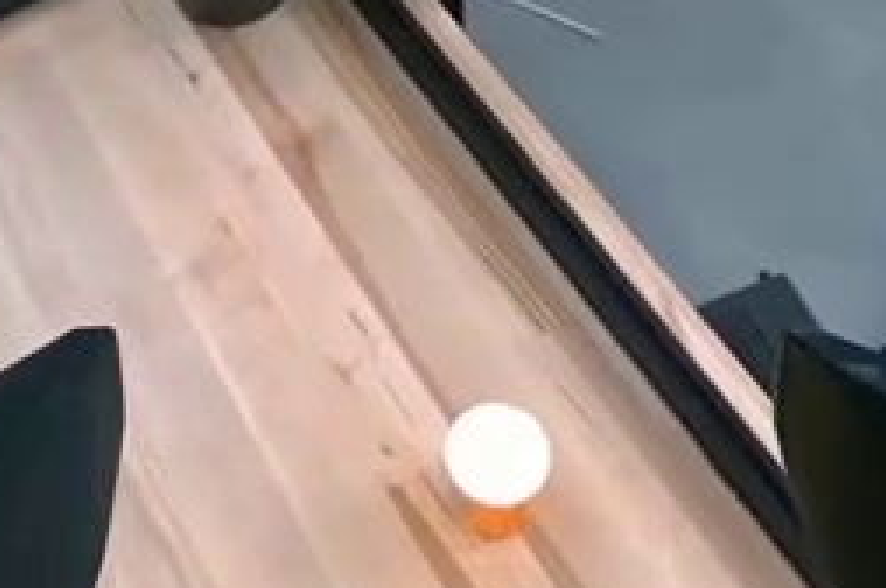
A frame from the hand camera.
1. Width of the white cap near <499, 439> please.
4.5 centimeters
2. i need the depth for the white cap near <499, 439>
49.4 centimeters
